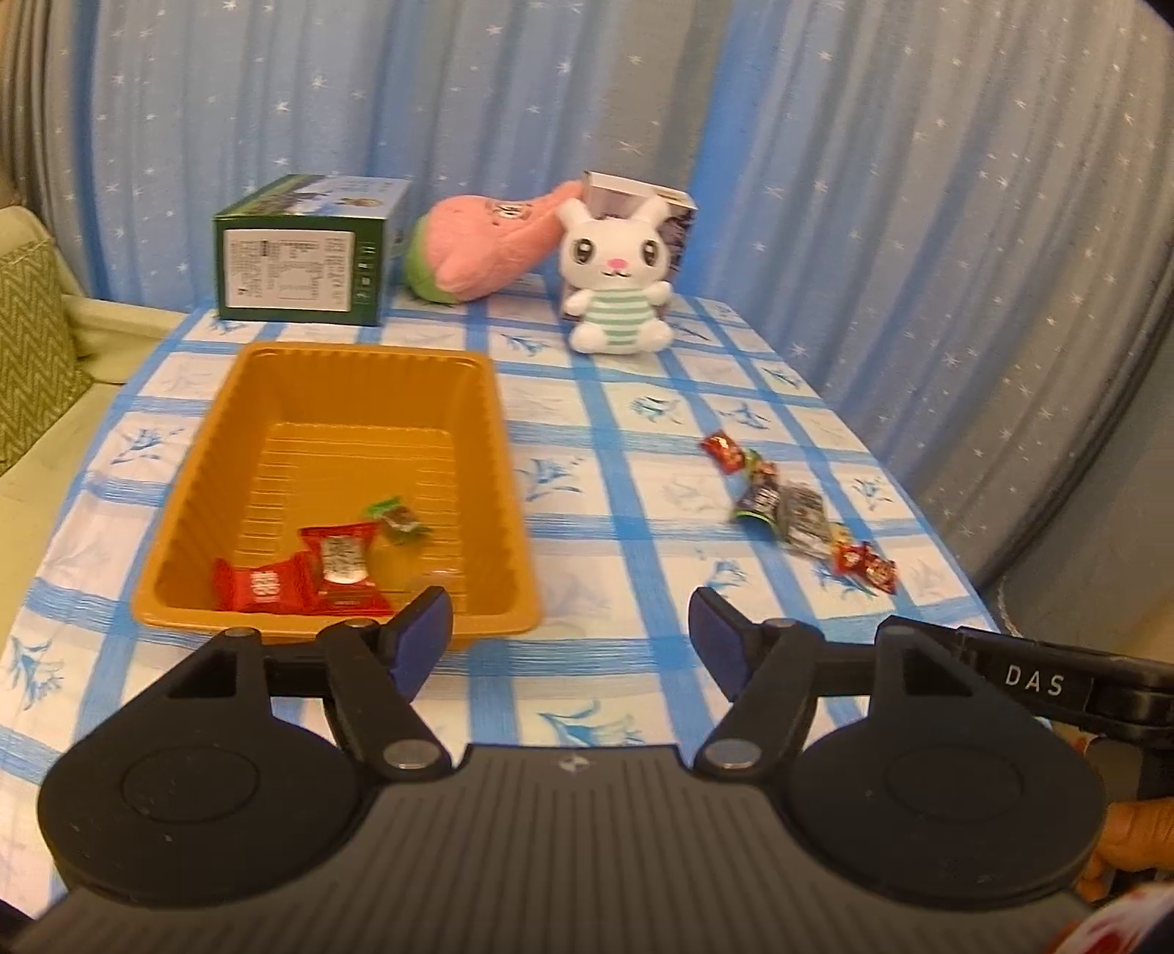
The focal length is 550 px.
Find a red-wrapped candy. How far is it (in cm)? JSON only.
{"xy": [719, 445], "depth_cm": 51.5}
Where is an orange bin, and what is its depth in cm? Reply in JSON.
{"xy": [307, 435], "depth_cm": 41.8}
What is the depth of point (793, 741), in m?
0.063
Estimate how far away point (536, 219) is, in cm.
62.2
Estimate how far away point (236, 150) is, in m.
0.761
